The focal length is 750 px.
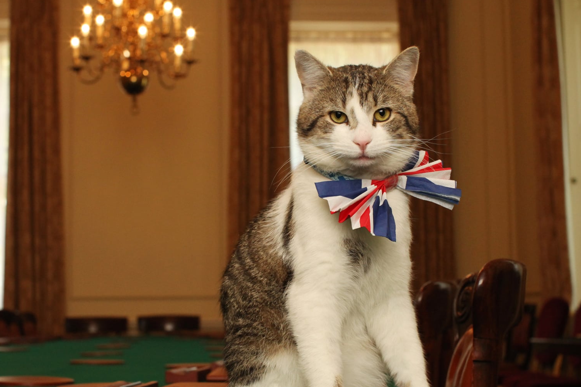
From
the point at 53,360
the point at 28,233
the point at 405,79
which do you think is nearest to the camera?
the point at 405,79

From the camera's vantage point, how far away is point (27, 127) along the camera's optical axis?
25.0 ft

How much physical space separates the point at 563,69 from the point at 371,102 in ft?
20.0

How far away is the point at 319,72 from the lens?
4.36 feet

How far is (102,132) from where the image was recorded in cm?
784

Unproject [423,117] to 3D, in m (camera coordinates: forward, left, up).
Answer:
(7.91, -1.40, 0.79)

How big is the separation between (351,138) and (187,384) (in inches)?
29.3

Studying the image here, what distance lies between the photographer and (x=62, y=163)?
7.77 metres

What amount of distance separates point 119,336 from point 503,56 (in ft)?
17.7

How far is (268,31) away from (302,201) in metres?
6.87

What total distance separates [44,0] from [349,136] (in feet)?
24.2

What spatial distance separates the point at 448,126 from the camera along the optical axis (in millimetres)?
7979

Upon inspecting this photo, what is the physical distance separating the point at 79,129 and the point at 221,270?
2.11m

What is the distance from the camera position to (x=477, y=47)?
324 inches

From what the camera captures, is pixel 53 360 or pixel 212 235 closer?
pixel 53 360

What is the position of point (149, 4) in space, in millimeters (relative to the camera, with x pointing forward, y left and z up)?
(7150, 1352, 1819)

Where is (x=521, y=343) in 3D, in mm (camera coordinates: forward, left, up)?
(5308, -1626, -1059)

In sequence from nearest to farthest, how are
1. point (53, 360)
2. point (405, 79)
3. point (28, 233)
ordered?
1. point (405, 79)
2. point (53, 360)
3. point (28, 233)

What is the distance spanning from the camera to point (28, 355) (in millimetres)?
3032

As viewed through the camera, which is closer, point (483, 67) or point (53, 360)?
point (53, 360)

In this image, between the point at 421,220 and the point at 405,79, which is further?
the point at 421,220

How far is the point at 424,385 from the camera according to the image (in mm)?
1222

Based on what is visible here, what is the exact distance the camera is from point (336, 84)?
1.30 m
